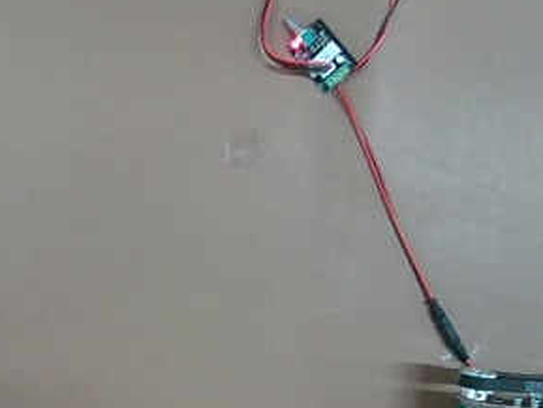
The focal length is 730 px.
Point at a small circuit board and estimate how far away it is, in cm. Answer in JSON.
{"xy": [314, 44], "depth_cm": 57.7}
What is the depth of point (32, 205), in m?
0.593
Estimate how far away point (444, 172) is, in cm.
59.8
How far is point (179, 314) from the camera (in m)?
0.605
